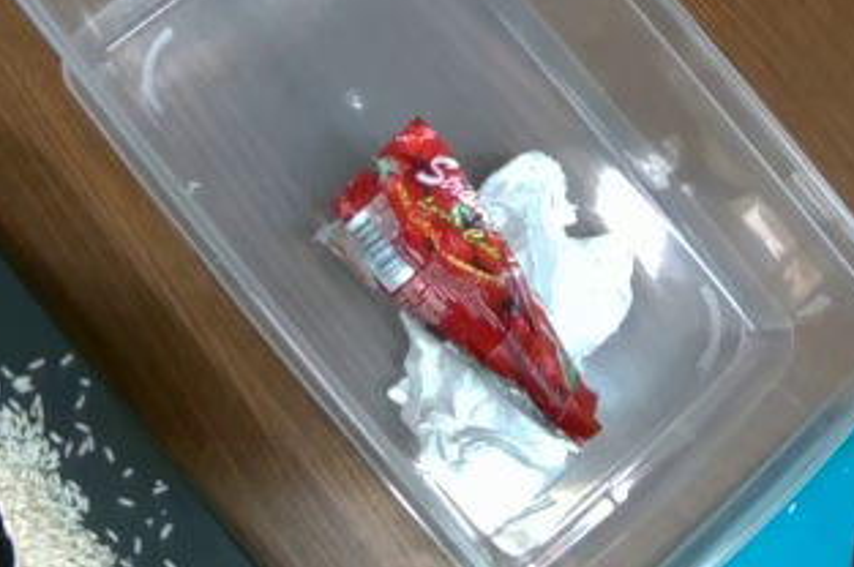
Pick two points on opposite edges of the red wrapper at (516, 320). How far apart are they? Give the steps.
True size ≈ 12.4 cm
Edge pixels: (367, 172), (597, 401)
Size in pixels = √((597 - 367)² + (401 - 172)²) = 325 px
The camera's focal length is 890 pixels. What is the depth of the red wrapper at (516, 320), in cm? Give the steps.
Distance = focal length × true size / size in pixels = 890 × 12.4 / 325 = 34.0 cm
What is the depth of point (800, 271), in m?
0.368
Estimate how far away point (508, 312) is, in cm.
33.3
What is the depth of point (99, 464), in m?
0.367
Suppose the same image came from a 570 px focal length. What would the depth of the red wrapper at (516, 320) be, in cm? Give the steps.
Distance = focal length × true size / size in pixels = 570 × 12.4 / 325 = 21.7 cm
